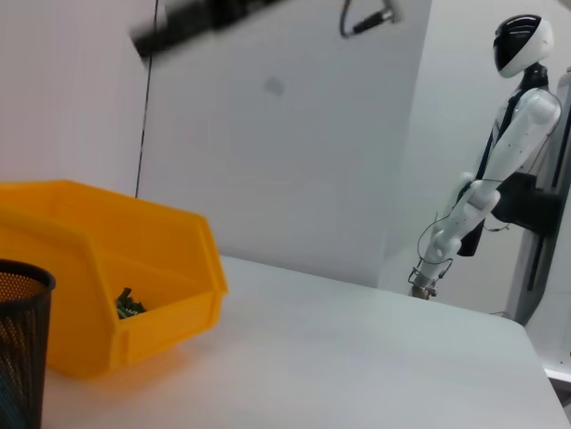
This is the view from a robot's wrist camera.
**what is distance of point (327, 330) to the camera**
61.0 cm.

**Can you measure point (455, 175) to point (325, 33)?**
151.6 cm.

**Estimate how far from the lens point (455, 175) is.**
220.4 cm.

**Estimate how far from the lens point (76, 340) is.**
41.9 cm.

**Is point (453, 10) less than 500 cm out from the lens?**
Yes.

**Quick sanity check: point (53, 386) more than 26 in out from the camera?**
No.

